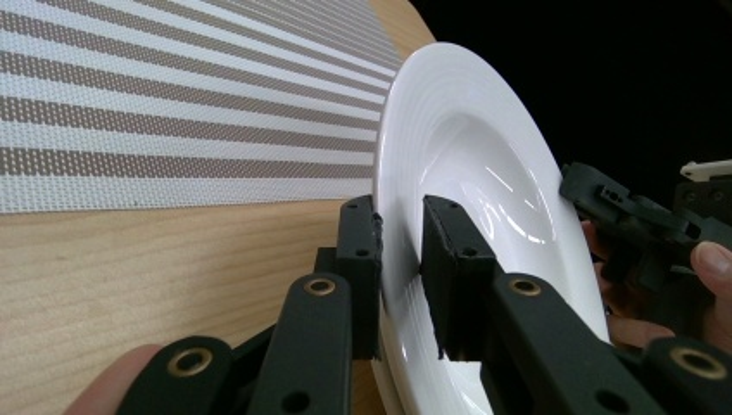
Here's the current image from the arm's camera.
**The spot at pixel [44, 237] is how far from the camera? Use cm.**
Roughly 12.0 cm from the viewpoint.

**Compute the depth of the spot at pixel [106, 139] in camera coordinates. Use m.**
Around 0.150 m.

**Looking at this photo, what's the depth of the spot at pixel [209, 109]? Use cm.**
19.5 cm, roughly.

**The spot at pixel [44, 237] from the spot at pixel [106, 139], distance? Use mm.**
48 mm

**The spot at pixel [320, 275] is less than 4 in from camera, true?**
Yes.

